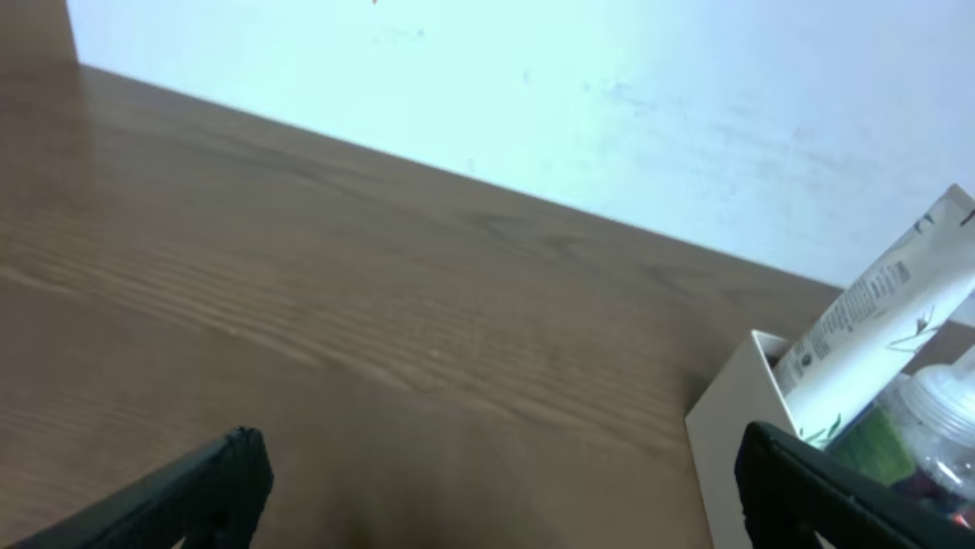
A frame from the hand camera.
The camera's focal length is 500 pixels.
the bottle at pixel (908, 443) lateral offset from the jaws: 21.7 cm right.
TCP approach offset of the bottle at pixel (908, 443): 12.0 cm.
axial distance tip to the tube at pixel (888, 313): 13.6 cm.
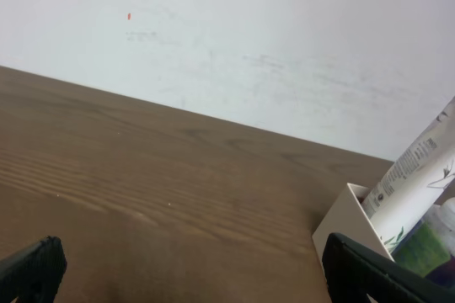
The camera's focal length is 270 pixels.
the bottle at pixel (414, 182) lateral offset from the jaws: 20.2 cm right.
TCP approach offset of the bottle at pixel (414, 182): 13.3 cm.
